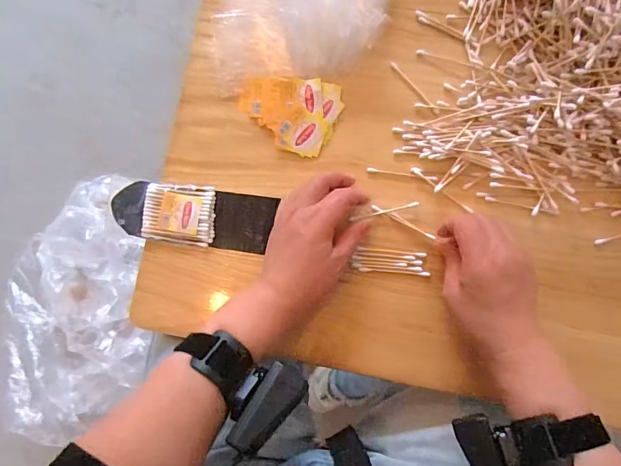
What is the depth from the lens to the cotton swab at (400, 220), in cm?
41.8
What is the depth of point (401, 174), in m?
0.425
